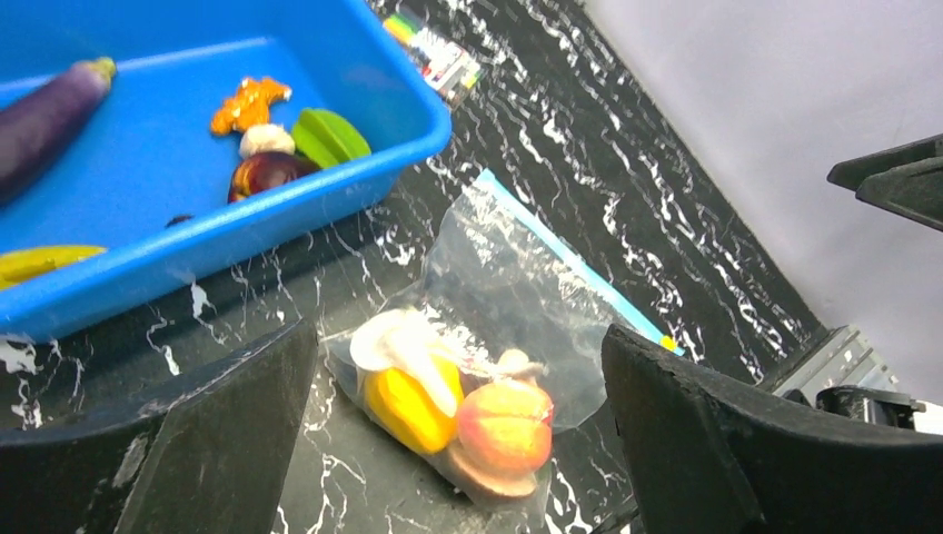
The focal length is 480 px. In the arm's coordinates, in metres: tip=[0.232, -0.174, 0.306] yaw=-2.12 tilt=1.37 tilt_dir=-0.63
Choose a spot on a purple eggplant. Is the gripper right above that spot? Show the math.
Purple eggplant: at (43, 119)
Going straight down, the gripper lands at: (328, 450)
Gap right in the picture ≈ -0.264 m
Gap up in the picture ≈ 0.236 m
Picture right, in the arm's axes = (cos(yaw), sin(yaw)) = (cos(-2.12), sin(-2.12)) = (-0.522, -0.853)
Picture up, in the arm's axes = (-sin(yaw), cos(yaw)) = (0.853, -0.522)
Move = gap right × picture right + gap up × picture up = -0.264 × (-0.522, -0.853) + 0.236 × (0.853, -0.522) = (0.339, 0.102) m
Target = tip + move = (0.232, -0.174) + (0.339, 0.102) = (0.571, -0.072) m
Length of the move = √(0.339² + 0.102²) = 0.354 m
Lined up (within 0.02 m)? 0.354 ≥ 0.02, so no
